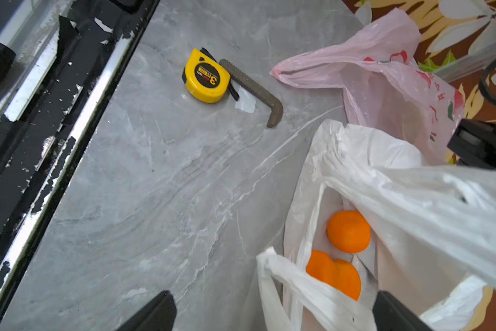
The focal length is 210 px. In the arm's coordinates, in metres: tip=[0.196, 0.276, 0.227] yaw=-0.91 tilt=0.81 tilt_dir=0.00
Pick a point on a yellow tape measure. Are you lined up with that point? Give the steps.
Yellow tape measure: pixel (207, 75)
Going straight down, the gripper lands at: (186, 246)
Offset right in the image ≈ 0.008 m
Offset up in the image ≈ 0.218 m
Image right, in the arm's axes = (cos(yaw), sin(yaw)) = (cos(-0.91), sin(-0.91)) = (0.614, -0.790)
Image up, in the arm's axes = (-sin(yaw), cos(yaw)) = (0.790, 0.614)
Move = offset right * image right + offset up * image up = 0.008 * (0.614, -0.790) + 0.218 * (0.790, 0.614) = (0.177, 0.128) m
Goal = tip + move = (0.196, 0.276) + (0.177, 0.128) = (0.373, 0.404) m
Length of the move = sqrt(0.177^2 + 0.128^2) = 0.218 m
Lined up (within 0.02 m)? 0.218 >= 0.02, so no
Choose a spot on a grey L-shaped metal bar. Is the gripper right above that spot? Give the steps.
Grey L-shaped metal bar: pixel (254, 90)
Going straight down, the gripper lands at: (186, 246)
Offset right in the image ≈ 0.089 m
Offset up in the image ≈ 0.232 m
Image right, in the arm's axes = (cos(yaw), sin(yaw)) = (cos(-0.91), sin(-0.91)) = (0.614, -0.790)
Image up, in the arm's axes = (-sin(yaw), cos(yaw)) = (0.790, 0.614)
Move = offset right * image right + offset up * image up = 0.089 * (0.614, -0.790) + 0.232 * (0.790, 0.614) = (0.238, 0.072) m
Goal = tip + move = (0.196, 0.276) + (0.238, 0.072) = (0.434, 0.348) m
Length of the move = sqrt(0.238^2 + 0.072^2) = 0.249 m
Lined up (within 0.02 m)? 0.249 >= 0.02, so no
